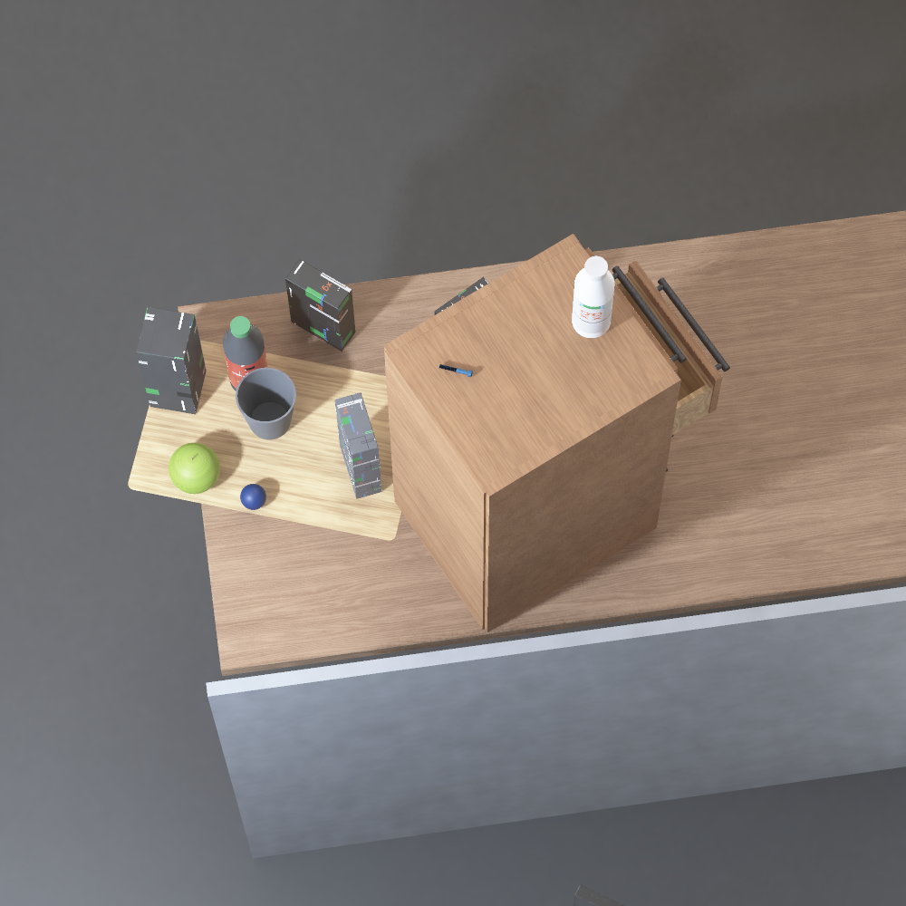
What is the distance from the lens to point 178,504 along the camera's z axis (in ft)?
16.95

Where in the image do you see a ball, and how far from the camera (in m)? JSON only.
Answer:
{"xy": [253, 496], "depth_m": 4.471}

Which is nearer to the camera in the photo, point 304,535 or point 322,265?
point 304,535

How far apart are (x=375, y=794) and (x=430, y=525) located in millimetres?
544

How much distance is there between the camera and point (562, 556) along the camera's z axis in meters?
4.33

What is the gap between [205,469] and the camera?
445.9cm

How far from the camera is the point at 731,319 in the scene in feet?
15.15

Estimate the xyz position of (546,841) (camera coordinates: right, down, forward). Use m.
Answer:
(0.156, 0.644, 4.939)

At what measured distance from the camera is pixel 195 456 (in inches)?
175.61

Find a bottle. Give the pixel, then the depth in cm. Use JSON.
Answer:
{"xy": [243, 350], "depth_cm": 443.3}

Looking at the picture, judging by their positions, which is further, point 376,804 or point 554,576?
point 376,804

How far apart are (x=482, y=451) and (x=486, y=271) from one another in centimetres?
77.5

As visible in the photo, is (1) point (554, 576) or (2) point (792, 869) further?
(2) point (792, 869)

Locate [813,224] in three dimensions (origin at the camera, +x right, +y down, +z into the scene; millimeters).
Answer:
(566, -360, 4677)

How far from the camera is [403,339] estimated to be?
3989 millimetres

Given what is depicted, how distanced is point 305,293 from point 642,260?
553mm

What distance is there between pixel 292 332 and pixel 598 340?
0.77m

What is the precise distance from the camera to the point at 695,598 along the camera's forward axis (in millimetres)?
4448

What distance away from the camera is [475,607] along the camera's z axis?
438.8 cm
